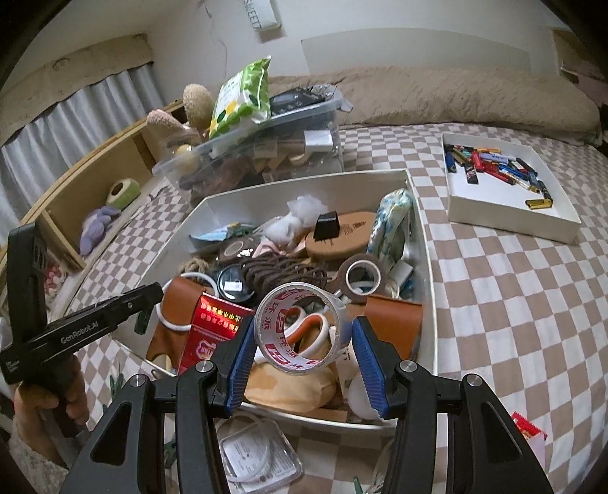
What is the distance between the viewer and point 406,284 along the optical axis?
23.7cm

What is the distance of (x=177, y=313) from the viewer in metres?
0.229

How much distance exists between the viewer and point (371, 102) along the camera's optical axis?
64.8cm

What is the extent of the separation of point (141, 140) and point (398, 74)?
47.11 inches

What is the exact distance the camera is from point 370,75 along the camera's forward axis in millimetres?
667

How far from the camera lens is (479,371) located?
0.167m

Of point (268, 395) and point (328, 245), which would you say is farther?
point (328, 245)

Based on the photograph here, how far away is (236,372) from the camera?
0.074 meters

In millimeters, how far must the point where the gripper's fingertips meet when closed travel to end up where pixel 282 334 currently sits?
17

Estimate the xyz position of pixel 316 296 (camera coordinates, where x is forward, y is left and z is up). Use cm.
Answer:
(21.2, -0.9, -3.3)

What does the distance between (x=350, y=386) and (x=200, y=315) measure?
142 millimetres

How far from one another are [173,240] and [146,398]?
0.281 meters

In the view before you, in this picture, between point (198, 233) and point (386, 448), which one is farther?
point (198, 233)

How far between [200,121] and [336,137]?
251 mm

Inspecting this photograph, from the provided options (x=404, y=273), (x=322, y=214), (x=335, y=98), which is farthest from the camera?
(x=335, y=98)

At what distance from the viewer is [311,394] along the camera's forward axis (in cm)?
14.8

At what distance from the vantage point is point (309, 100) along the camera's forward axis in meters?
0.324

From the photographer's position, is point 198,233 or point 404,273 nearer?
point 404,273

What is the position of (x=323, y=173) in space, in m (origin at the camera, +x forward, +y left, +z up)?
(0.399, -0.030, 0.157)

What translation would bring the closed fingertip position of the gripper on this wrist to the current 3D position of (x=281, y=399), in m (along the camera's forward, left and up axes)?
(0.029, 0.021, -0.070)

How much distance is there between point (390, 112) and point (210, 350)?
80.7 cm

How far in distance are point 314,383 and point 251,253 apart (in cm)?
17.0

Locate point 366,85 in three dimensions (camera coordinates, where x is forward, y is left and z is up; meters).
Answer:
(0.662, -0.219, 0.642)

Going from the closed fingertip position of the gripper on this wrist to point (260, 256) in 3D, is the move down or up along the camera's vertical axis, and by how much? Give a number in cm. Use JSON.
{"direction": "up", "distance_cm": 4.1}

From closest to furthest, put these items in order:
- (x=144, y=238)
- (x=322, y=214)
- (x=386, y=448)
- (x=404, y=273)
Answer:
(x=386, y=448) → (x=404, y=273) → (x=322, y=214) → (x=144, y=238)

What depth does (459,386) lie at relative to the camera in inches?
2.45

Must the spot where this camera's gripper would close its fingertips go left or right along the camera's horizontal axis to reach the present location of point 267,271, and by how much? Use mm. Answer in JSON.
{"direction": "left", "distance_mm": 35}
